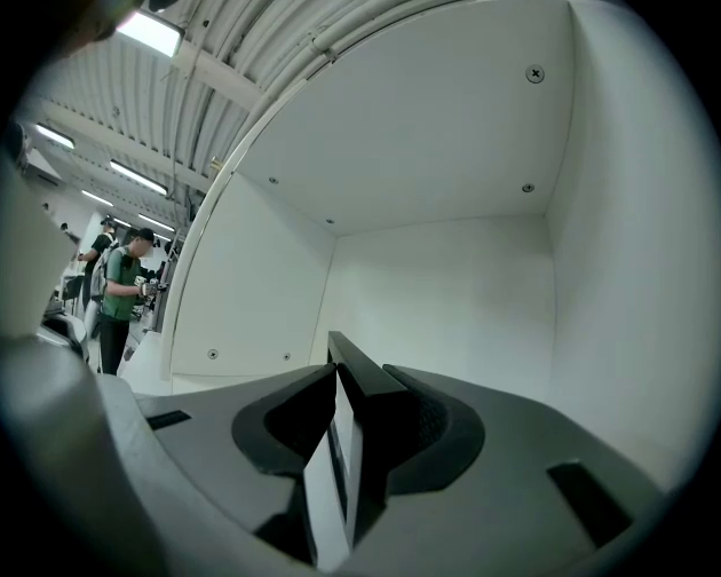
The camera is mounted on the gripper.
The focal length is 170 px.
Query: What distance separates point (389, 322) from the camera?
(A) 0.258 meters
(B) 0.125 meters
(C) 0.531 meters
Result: A
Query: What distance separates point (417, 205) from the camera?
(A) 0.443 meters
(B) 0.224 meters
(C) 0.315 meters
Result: B
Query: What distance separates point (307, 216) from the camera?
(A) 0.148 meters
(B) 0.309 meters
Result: B
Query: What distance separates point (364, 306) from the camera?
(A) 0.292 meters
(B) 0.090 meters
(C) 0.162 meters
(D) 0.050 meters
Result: A
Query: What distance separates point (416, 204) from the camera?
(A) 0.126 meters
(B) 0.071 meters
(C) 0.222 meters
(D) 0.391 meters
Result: C
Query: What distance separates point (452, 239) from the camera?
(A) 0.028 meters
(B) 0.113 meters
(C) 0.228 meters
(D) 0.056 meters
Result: C
